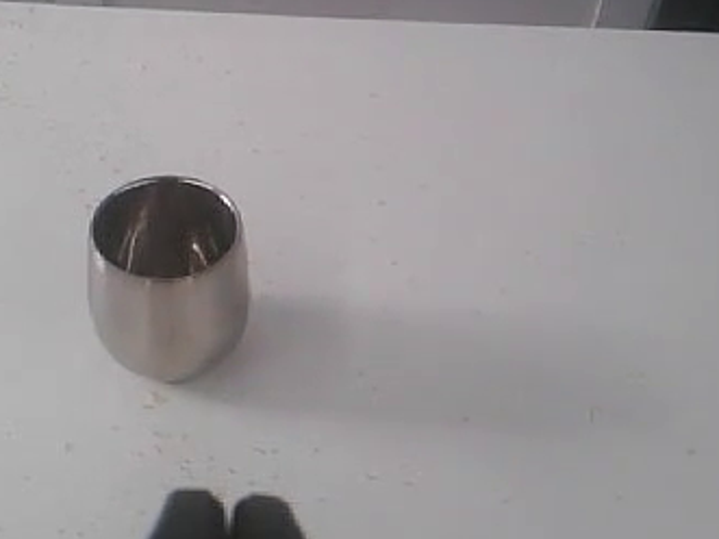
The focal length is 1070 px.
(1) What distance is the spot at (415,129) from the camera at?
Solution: about 64.5 cm
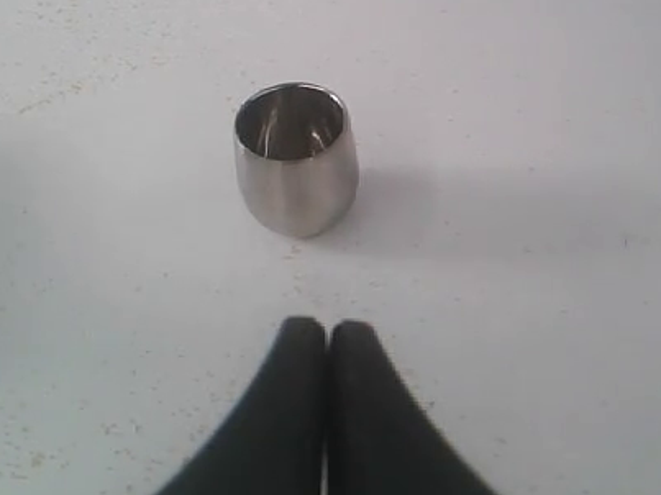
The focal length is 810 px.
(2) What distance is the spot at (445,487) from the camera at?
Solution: about 7.8 cm
